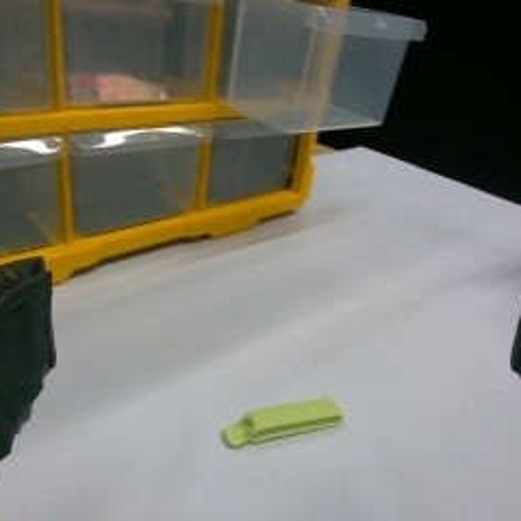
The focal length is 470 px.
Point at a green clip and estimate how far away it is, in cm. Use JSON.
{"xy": [283, 422], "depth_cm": 24.1}
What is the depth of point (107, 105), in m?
0.32
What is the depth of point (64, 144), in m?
0.30
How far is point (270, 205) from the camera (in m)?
0.46
